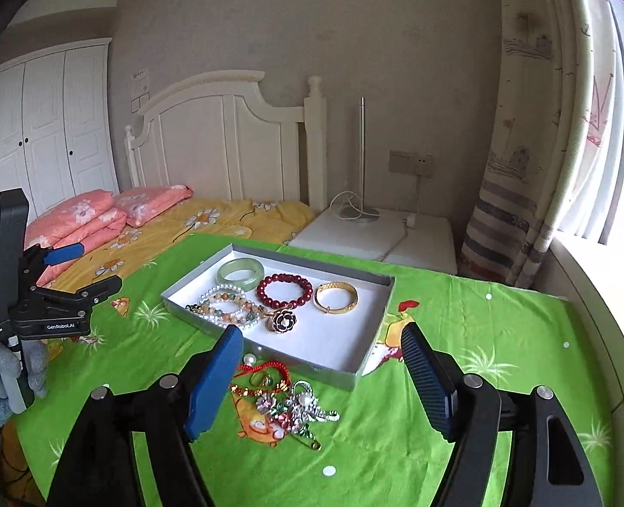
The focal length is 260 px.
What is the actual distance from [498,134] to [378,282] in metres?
0.612

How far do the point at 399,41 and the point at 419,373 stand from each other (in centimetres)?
111.7

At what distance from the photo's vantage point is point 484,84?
0.676 meters

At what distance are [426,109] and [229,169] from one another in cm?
96.4

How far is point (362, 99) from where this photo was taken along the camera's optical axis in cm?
84.7

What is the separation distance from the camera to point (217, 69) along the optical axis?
1.066 m

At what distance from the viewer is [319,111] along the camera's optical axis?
0.950 m

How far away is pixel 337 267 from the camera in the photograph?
38.7 centimetres

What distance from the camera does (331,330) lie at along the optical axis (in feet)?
1.028

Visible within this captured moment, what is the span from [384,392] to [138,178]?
209.6cm

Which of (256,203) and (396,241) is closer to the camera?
(396,241)

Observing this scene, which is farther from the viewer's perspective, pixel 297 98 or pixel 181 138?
pixel 181 138

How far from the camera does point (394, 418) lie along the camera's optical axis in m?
0.203

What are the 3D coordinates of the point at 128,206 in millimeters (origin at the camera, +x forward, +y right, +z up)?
(1229, -1051, 276)

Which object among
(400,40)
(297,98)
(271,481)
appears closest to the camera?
(271,481)

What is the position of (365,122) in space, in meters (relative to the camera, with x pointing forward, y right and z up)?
(0.891, 0.194, 0.493)

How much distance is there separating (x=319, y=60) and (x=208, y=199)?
0.886 metres

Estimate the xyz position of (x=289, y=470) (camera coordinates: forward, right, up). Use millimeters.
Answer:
(167, -21, -182)

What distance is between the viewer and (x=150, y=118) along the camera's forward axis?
1.320 meters

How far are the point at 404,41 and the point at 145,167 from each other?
175.8 centimetres

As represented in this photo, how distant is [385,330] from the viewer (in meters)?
0.307

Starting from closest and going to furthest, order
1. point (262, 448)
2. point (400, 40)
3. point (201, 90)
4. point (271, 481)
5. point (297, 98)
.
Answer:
1. point (271, 481)
2. point (262, 448)
3. point (400, 40)
4. point (297, 98)
5. point (201, 90)

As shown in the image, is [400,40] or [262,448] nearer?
[262,448]
